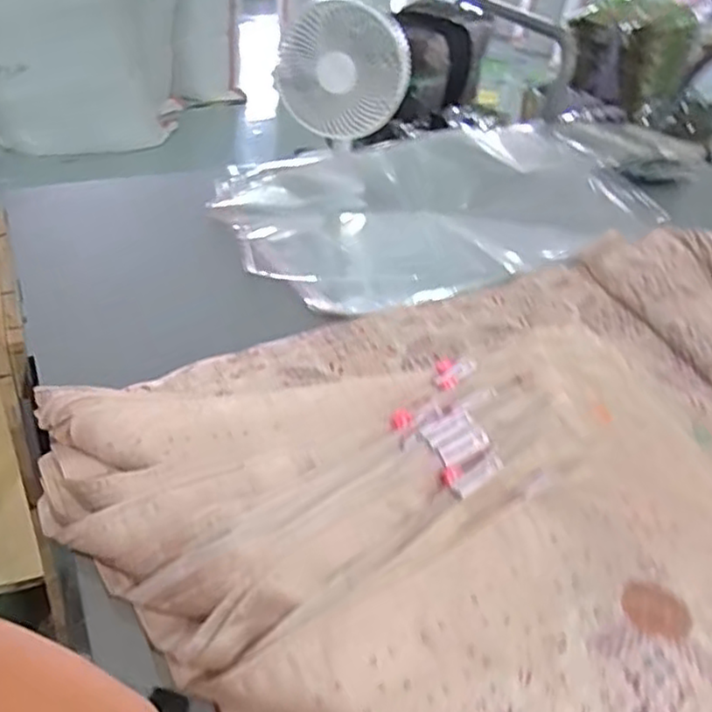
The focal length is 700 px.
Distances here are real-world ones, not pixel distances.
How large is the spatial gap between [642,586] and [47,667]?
14.38 inches

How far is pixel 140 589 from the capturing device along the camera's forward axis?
0.472m

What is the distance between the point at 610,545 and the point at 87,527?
36.4cm

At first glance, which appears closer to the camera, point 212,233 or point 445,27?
point 212,233

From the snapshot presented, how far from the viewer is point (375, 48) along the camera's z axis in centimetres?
97.7

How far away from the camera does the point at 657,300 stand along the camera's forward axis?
2.665 ft

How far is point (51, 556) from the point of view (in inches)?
34.21

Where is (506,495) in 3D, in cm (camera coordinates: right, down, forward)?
(10.5, 9.8, 50.6)

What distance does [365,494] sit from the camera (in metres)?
0.500

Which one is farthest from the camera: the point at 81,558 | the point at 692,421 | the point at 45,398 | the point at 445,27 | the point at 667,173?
the point at 445,27

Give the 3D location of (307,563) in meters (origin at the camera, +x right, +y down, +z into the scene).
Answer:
(-0.032, 0.133, 0.455)

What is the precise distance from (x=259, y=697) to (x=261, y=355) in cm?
32.5

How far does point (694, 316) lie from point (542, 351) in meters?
0.239

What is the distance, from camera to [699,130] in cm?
166.3

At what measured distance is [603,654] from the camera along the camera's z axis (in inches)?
17.99

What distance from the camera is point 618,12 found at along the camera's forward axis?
152.2 centimetres

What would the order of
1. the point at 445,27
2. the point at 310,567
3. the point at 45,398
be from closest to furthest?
the point at 310,567 < the point at 45,398 < the point at 445,27

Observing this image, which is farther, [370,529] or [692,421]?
[692,421]

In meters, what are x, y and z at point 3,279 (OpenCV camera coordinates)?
(-0.405, -0.088, 0.782)

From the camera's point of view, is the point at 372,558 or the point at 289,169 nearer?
the point at 372,558

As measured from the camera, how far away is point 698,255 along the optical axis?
2.990 ft

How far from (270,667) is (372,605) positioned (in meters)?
0.073

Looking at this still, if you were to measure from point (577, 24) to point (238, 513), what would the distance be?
147.5 cm
